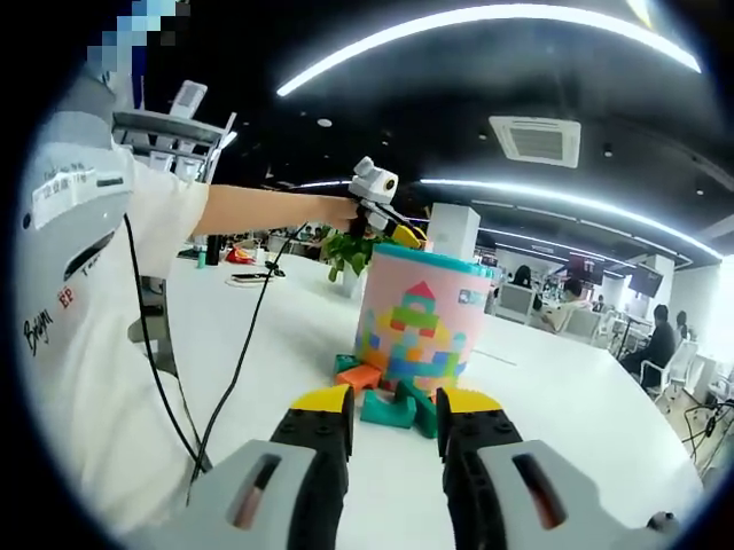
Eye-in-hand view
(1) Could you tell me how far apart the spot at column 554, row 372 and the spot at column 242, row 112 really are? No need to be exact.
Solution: 4556 millimeters
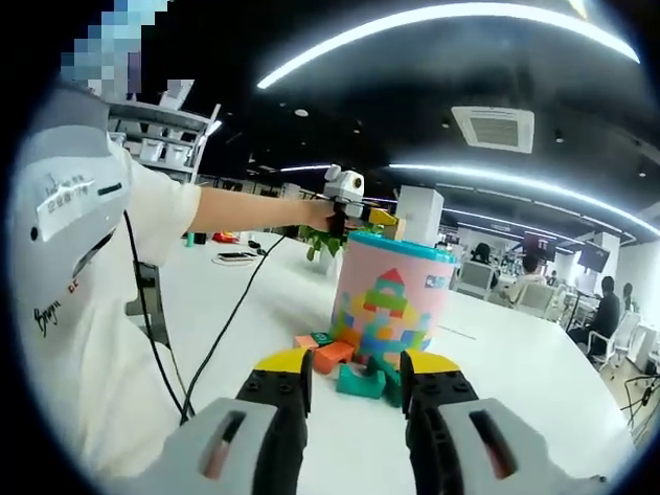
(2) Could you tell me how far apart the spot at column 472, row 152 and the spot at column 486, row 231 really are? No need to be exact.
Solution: 2915 millimeters
